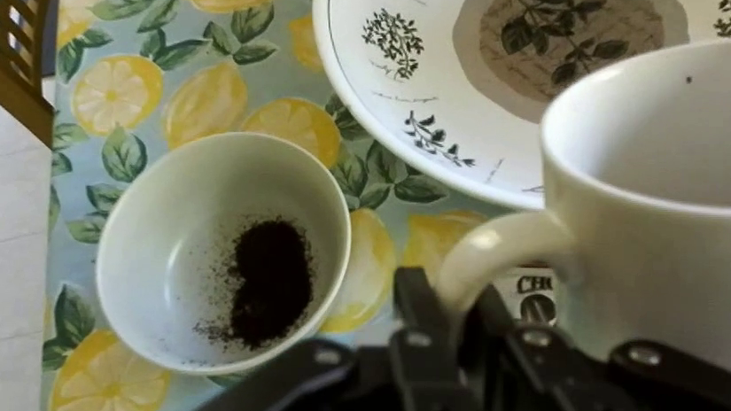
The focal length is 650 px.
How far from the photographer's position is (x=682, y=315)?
13.0 centimetres

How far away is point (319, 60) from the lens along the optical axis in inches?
19.30

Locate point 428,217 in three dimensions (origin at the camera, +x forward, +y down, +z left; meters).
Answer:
(0.419, 0.008, -0.040)

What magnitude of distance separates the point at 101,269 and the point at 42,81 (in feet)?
2.288

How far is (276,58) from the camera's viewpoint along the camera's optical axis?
49.6 cm

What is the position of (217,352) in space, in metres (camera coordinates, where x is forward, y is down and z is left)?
(0.372, 0.086, 0.087)

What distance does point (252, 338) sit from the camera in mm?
378

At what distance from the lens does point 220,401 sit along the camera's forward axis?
0.104 m

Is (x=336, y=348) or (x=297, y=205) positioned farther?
(x=297, y=205)

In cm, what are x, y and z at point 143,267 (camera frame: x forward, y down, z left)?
(38.3, 3.7, 13.5)

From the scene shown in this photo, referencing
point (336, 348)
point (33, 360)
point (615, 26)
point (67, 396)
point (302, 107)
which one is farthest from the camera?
point (33, 360)

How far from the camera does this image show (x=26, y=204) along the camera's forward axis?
139.2 cm

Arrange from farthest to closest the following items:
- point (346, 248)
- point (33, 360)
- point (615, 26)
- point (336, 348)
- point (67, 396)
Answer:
point (33, 360) > point (615, 26) > point (67, 396) > point (346, 248) > point (336, 348)

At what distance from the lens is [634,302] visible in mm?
136

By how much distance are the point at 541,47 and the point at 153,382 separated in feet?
1.060

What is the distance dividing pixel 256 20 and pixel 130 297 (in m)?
0.254

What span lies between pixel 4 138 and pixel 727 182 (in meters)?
1.617

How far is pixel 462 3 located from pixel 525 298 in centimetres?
20.7

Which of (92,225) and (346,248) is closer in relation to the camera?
(346,248)

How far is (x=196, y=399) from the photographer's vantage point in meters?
0.378

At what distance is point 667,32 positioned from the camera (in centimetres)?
41.7

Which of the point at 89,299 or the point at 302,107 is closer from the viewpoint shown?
the point at 89,299

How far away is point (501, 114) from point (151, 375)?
0.269m
